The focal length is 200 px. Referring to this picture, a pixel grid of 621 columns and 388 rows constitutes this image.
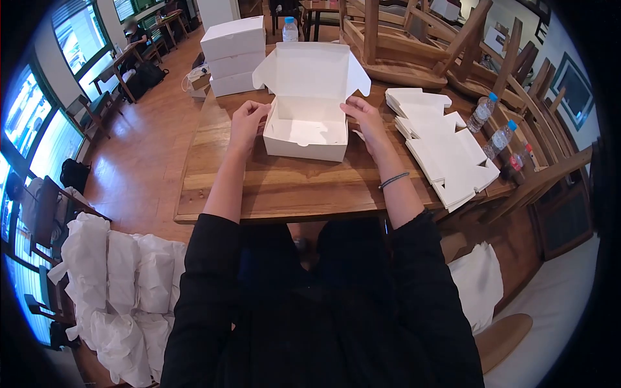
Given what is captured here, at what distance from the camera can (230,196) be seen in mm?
329

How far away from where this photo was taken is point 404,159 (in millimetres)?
433

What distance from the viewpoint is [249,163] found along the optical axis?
0.426 metres

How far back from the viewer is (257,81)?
374 millimetres

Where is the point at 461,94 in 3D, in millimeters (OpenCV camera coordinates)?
(638, -379, 539)

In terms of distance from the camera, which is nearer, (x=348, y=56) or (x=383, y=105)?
(x=348, y=56)

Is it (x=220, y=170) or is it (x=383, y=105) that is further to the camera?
(x=383, y=105)

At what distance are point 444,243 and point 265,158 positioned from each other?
2.275 ft

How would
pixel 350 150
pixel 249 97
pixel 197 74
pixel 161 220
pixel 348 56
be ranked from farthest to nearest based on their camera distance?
pixel 197 74
pixel 161 220
pixel 249 97
pixel 350 150
pixel 348 56

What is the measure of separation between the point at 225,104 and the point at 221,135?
13.1cm

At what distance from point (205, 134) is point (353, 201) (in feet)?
1.306

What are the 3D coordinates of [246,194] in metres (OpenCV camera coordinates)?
(-0.113, 0.011, 0.388)

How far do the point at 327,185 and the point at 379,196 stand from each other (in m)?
0.108

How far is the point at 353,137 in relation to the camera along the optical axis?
460 mm

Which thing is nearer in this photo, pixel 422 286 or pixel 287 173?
pixel 422 286

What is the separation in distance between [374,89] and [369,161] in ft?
0.960

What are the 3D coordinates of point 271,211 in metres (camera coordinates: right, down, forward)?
(-0.059, 0.042, 0.373)

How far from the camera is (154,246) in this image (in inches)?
15.01

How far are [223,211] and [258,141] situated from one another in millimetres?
188

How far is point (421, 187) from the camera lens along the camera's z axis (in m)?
0.394

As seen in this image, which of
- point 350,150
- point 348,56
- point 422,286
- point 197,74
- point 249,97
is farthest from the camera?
point 197,74

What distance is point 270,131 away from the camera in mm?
454

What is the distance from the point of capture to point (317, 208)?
0.375m
